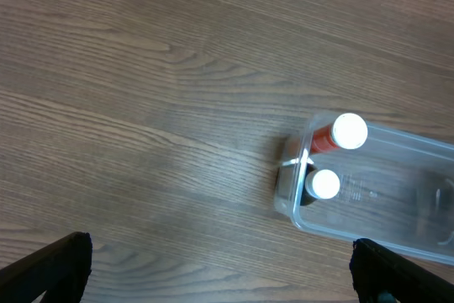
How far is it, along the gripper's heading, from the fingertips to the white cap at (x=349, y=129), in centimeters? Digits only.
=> 17.0
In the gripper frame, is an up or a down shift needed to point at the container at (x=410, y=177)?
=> down
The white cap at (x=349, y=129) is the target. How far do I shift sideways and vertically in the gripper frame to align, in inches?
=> 4.8 to the right and 0.8 down
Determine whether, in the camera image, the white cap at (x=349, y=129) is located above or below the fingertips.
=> above
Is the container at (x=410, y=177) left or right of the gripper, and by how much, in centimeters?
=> 29.3 to the right
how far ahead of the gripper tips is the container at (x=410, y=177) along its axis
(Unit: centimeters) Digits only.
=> 28.7
